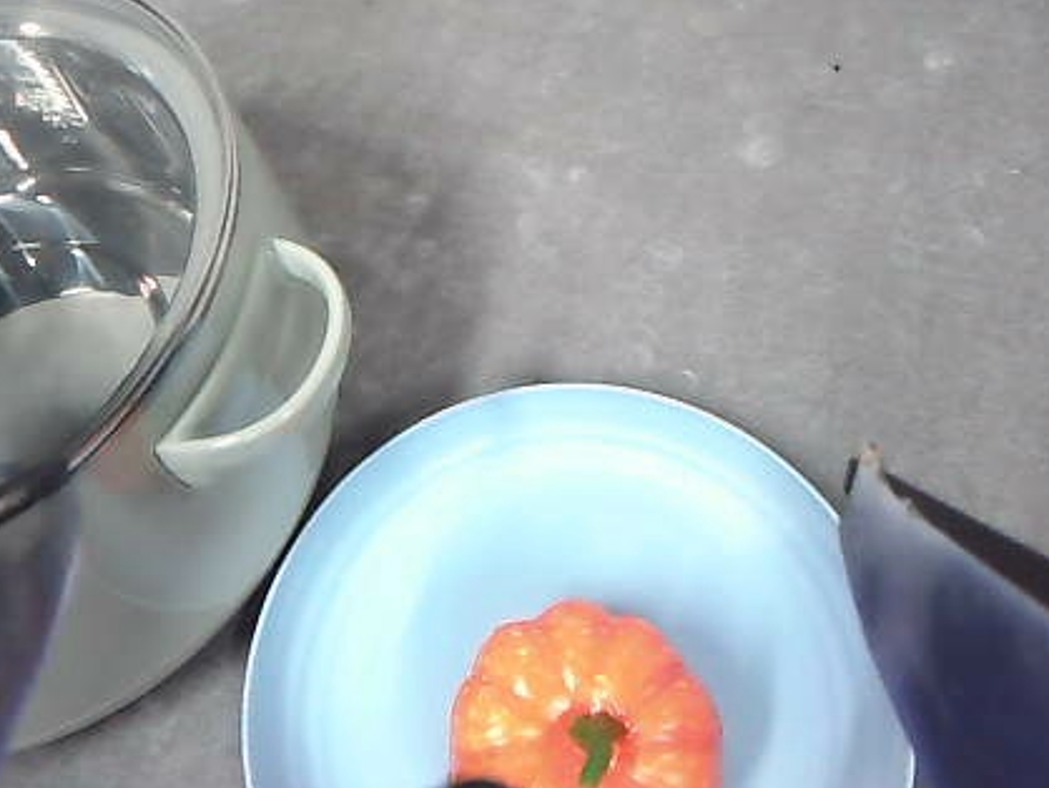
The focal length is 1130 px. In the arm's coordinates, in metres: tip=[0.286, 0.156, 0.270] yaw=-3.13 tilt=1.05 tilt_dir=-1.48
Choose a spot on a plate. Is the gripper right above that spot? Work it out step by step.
Plate: at (468, 528)
Going straight down, the gripper lands: below the picture
Offset right in the picture ~ -0.028 m
Offset up in the picture ~ 0.111 m
Picture right, in the arm's axes = (cos(yaw), sin(yaw)) = (cos(-3.13), sin(-3.13)) = (-1.000, -0.012)
Picture up, in the arm's axes = (-sin(yaw), cos(yaw)) = (0.012, -1.000)
Move = offset right * picture right + offset up * picture up = -0.028 * (-1.000, -0.012) + 0.111 * (0.012, -1.000) = (0.029, -0.111) m
Target = tip + move = (0.286, 0.156) + (0.029, -0.111) = (0.315, 0.045) m
Length of the move = sqrt(0.029**2 + (-0.111)**2) = 0.115 m
Lined up (within 0.02 m)? 0.115 >= 0.02, so no
